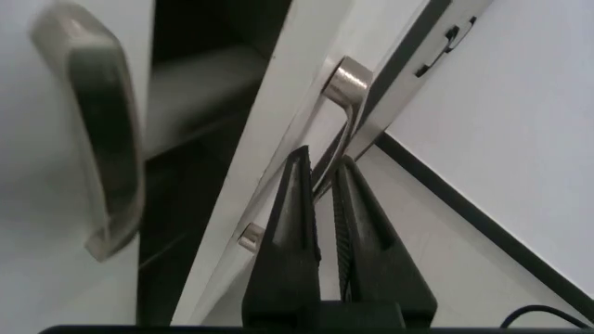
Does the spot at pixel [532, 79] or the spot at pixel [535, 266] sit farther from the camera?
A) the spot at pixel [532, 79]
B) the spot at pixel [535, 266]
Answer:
B
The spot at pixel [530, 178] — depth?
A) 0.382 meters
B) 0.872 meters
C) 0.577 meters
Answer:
B
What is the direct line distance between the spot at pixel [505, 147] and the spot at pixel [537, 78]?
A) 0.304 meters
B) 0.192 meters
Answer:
B
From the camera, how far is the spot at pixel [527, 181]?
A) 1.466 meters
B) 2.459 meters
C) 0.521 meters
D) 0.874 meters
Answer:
D
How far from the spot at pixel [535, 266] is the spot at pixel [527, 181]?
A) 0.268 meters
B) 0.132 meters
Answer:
A
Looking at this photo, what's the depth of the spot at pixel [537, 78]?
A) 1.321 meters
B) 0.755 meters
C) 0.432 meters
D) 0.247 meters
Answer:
B
